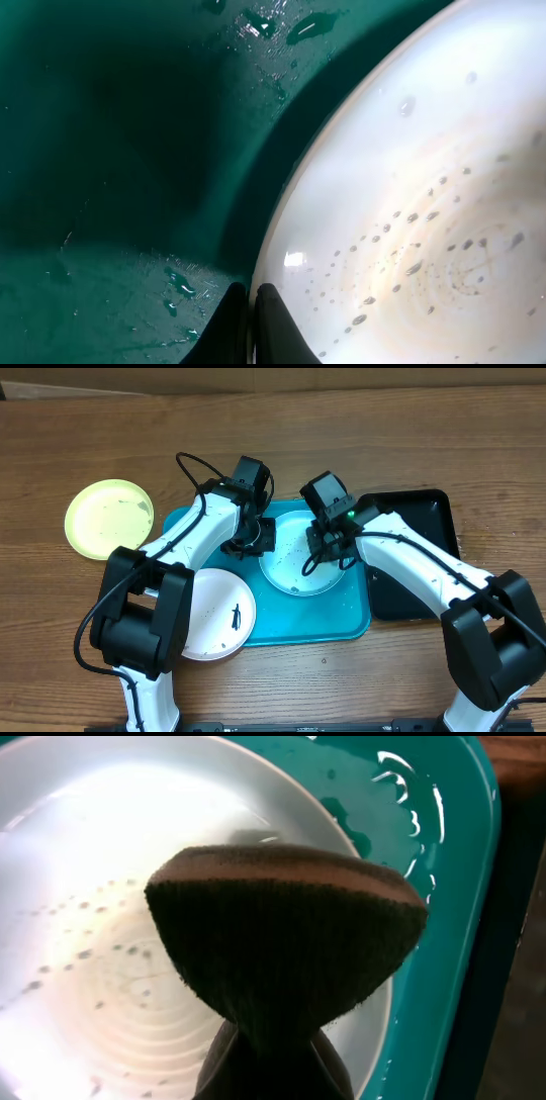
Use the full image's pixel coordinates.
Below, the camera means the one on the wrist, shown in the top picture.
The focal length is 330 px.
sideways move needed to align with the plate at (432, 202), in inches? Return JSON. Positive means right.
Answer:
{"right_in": 2.4}
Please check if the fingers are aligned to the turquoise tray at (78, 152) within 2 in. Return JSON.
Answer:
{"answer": false}
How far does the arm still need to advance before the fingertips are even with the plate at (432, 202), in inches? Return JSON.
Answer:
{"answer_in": 0.9}
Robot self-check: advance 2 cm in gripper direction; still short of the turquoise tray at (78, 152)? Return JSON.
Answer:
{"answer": false}
